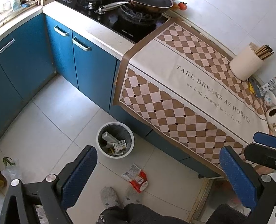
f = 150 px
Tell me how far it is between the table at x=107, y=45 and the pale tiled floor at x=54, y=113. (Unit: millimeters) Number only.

886

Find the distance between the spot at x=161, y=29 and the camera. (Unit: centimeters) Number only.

71.2

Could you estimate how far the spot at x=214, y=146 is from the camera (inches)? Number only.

25.6

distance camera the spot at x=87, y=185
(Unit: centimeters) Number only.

98.2

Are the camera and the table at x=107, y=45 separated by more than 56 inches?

Nope

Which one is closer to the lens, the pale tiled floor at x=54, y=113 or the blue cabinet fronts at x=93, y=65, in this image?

blue cabinet fronts

